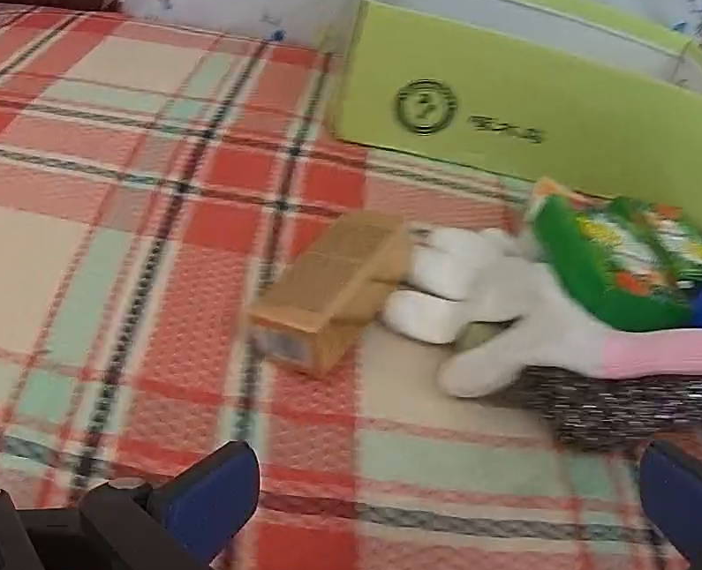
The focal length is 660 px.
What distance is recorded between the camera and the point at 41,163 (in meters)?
0.310

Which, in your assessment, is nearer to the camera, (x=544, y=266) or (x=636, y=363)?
(x=636, y=363)

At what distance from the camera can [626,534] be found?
0.216 metres

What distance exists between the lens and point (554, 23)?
1.540 ft

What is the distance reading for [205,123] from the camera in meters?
0.365

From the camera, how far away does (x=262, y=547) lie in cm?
19.2

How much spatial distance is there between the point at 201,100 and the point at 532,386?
264 mm

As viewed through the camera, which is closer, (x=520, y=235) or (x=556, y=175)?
(x=520, y=235)

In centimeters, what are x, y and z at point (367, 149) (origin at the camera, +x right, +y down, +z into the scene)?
(0.9, -7.9, 38.0)

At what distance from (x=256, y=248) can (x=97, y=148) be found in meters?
0.113

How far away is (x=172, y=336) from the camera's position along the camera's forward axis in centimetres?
25.0

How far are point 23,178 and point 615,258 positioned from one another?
282 mm

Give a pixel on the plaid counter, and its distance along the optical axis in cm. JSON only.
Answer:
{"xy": [16, 239], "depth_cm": 26.7}

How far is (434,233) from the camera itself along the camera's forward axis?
1.039 ft

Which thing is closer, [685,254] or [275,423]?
[275,423]

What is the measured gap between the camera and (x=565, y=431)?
0.795 ft

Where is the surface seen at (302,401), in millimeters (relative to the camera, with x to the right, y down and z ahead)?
(-18, 43, 241)

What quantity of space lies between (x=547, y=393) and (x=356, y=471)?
79 millimetres
